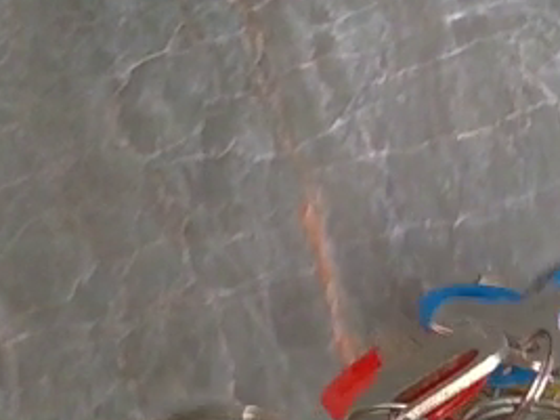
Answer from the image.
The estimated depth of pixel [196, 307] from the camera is 208 millimeters.
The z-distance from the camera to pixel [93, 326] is 215 millimeters.
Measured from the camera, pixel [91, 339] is 215 millimeters away.
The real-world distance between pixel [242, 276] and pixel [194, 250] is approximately 13 millimeters.
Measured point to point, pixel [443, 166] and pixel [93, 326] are 96 millimeters apart.
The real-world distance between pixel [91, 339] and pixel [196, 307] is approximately 29 millimeters.
